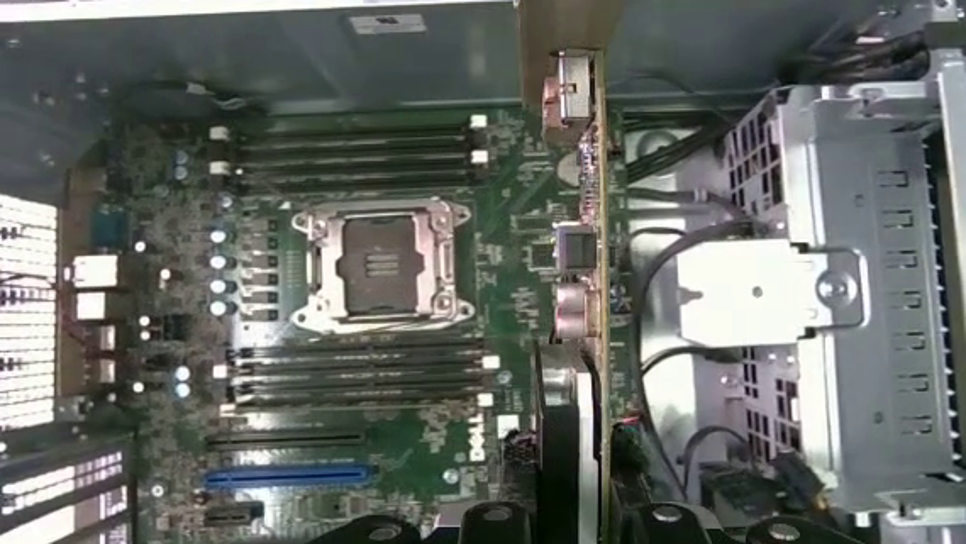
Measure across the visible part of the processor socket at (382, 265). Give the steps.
Real size ≈ 8.3 cm
Endpoints: (307, 269), (452, 263)
Size in pixels = sqrt((452 - 307)^2 + (269 - 263)^2) = 145 px
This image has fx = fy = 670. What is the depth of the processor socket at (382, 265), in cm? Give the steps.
Distance = focal length * real size / size in pixels = 670 * 8.3 / 145 = 38.4 cm
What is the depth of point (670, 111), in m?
0.41
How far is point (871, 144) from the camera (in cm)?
30.9
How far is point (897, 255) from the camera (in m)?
0.31
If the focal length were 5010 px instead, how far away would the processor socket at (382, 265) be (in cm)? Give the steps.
Distance = focal length * real size / size in pixels = 5010 * 8.3 / 145 = 286.8 cm
